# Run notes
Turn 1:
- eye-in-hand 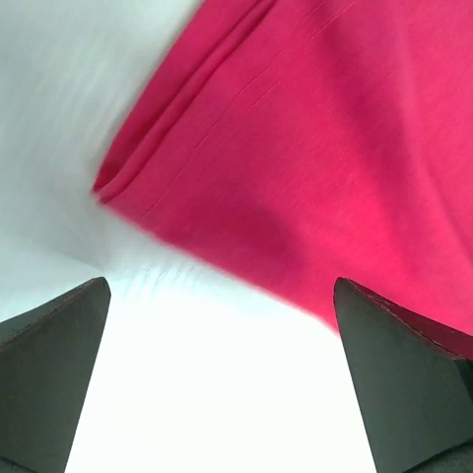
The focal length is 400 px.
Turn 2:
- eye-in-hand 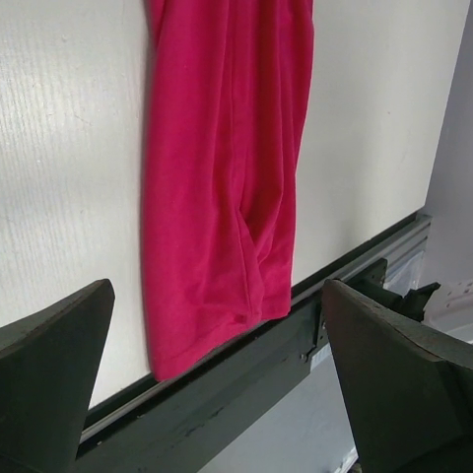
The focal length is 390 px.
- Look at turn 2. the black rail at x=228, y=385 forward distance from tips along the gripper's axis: 6.3 cm
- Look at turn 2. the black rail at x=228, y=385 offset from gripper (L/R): 1.0 cm right
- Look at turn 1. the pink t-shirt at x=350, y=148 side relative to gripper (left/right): Right
